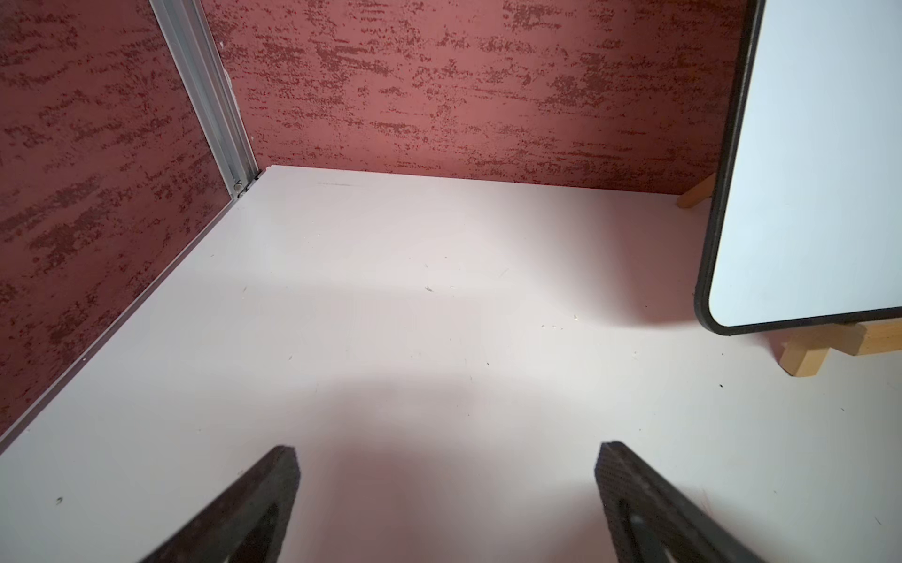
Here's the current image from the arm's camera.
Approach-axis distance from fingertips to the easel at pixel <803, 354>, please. 11.9 cm
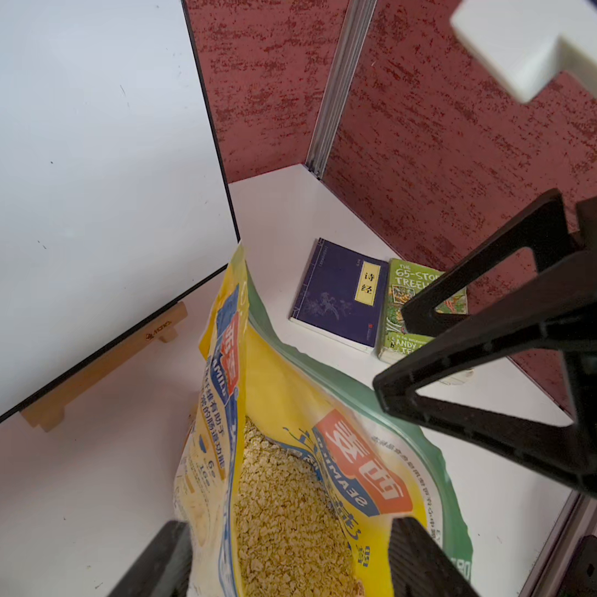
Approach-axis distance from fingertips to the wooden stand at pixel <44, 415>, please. 21.7 cm
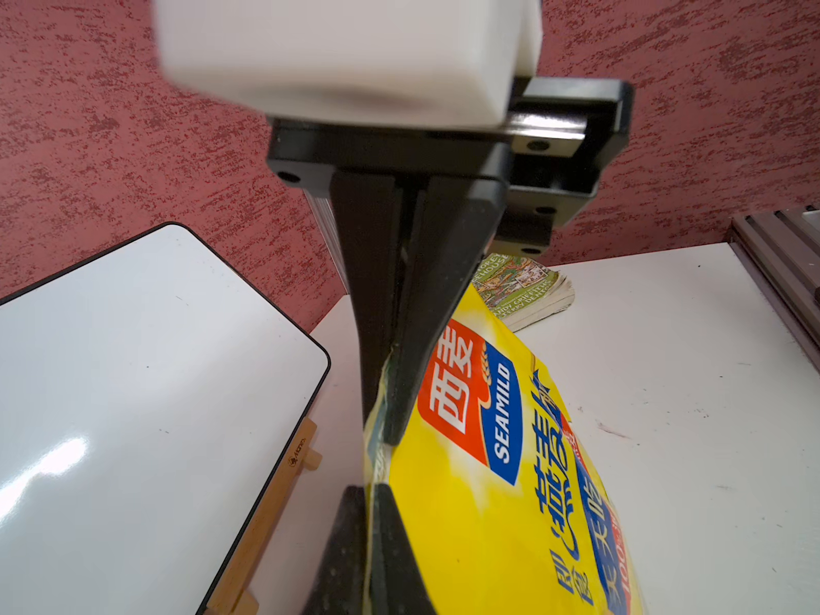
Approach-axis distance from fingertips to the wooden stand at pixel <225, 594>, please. 9.3 cm
